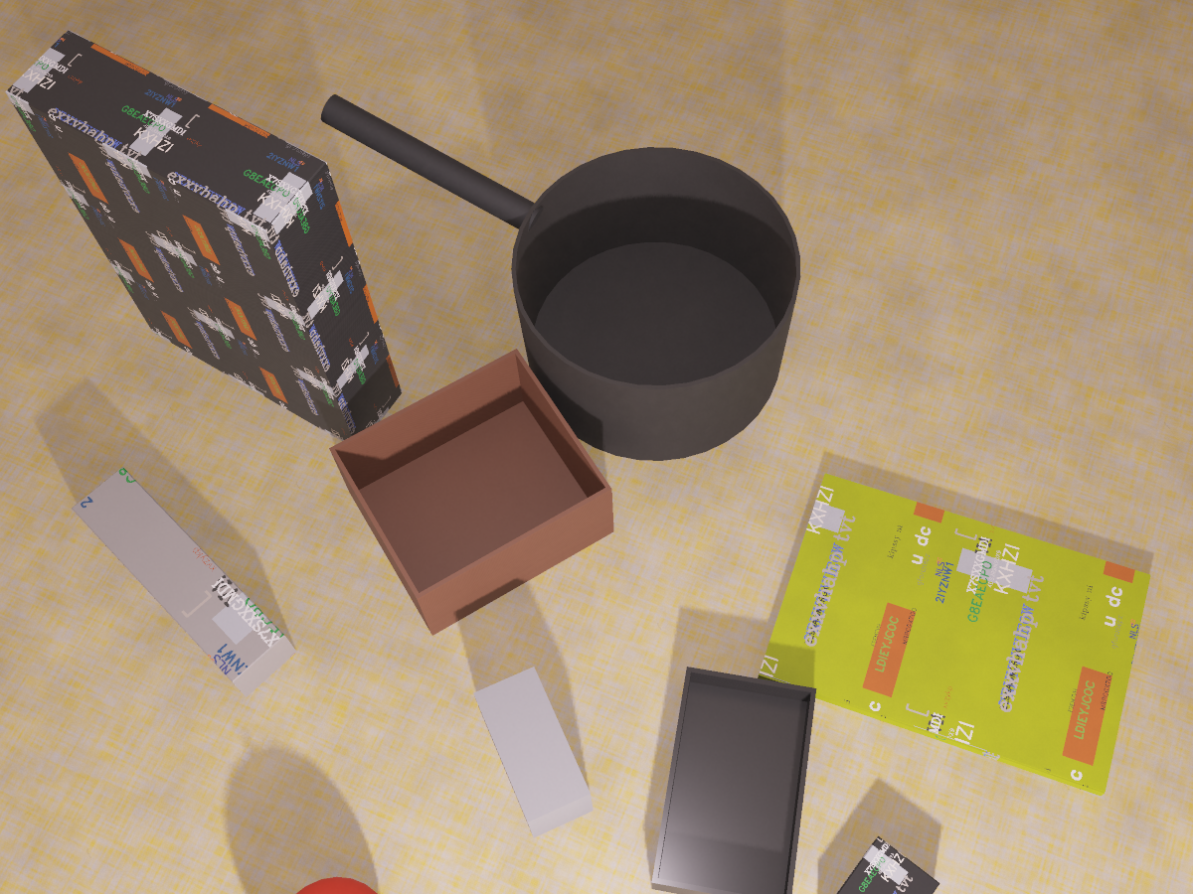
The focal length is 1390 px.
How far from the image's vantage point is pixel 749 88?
1.172 metres

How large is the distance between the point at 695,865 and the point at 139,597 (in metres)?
0.431

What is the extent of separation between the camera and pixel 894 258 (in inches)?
43.01

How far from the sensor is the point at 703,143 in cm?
114.8

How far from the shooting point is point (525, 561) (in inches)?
37.41

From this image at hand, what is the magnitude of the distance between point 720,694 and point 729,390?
0.206m

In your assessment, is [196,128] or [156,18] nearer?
[196,128]

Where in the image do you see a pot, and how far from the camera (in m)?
(635, 287), 1.083 m

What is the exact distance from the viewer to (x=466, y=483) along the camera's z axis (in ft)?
3.327

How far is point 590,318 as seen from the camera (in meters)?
1.072

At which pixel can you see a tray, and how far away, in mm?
[735,786], 911 mm

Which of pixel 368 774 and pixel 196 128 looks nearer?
pixel 196 128

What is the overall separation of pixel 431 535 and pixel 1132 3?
76.2cm

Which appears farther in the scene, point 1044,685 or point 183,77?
point 183,77

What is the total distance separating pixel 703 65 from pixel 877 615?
509mm

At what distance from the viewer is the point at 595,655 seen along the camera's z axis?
0.957 meters

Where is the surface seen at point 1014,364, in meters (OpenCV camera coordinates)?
(0.315, -0.063, 1.047)

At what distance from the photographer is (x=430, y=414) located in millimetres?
983

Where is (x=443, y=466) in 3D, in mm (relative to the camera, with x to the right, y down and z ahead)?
(-112, 14, 1021)
